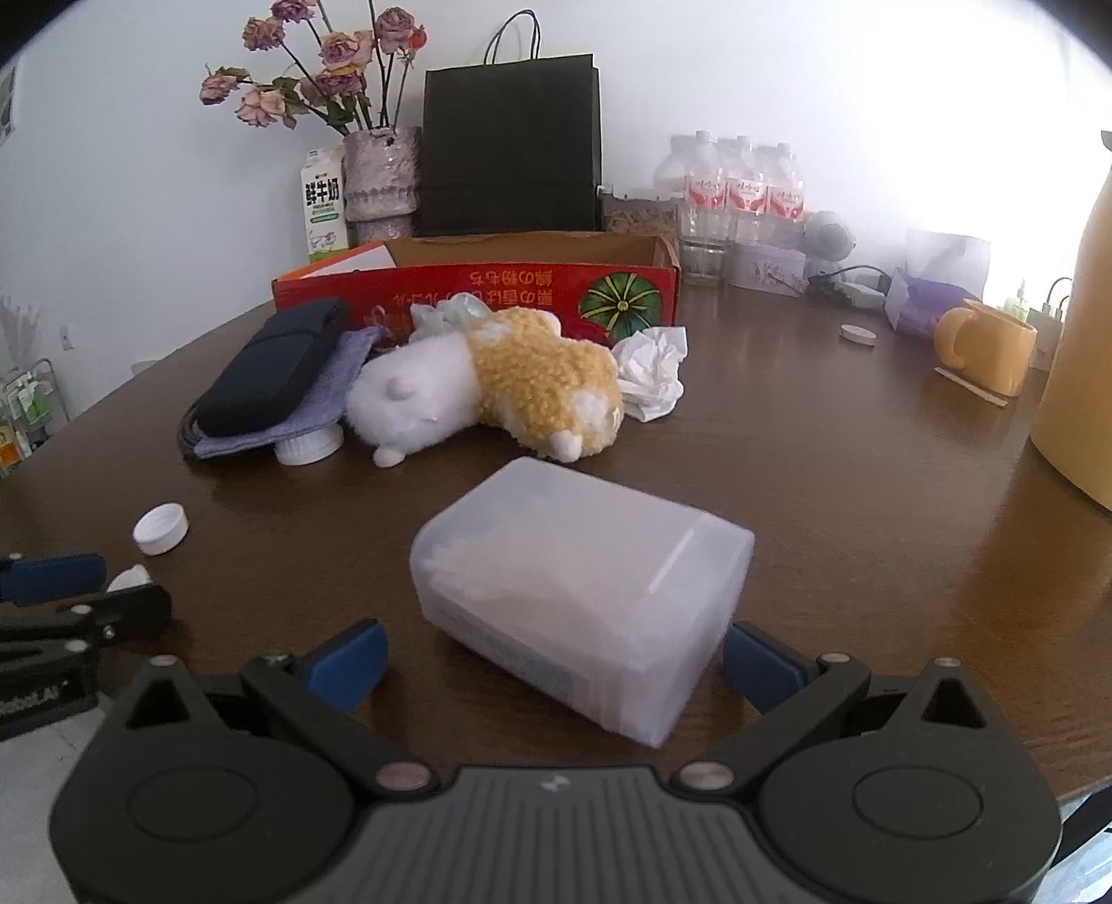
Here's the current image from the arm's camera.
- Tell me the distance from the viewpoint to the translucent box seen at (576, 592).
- 126 mm.
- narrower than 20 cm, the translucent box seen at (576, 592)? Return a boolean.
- True
